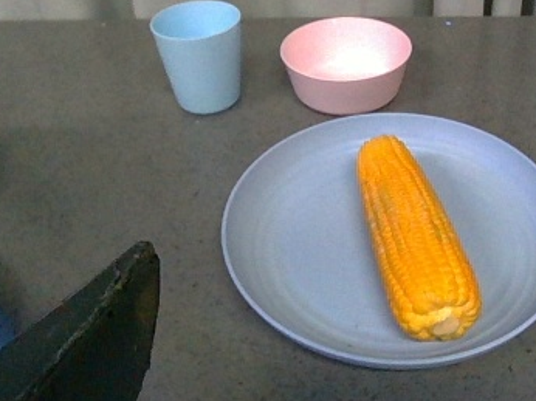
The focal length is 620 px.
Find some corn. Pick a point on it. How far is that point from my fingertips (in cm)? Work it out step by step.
Where the fingertips would meet: at (409, 255), depth: about 10.0 cm
Corn: at (414, 233), depth: about 35.6 cm
Forward = object depth - fingertip depth = 35.6 - 10.0 = 25.6 cm
Right of the fingertips: about 2.3 cm
Down from the fingertips: about 4.4 cm
Distance = sqrt(forward^2 + right^2 + down^2) = sqrt(25.6^2 + 2.3^2 + 4.4^2) = 26.1 cm
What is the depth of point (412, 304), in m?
0.328
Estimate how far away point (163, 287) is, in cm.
38.1
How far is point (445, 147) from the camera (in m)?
0.471
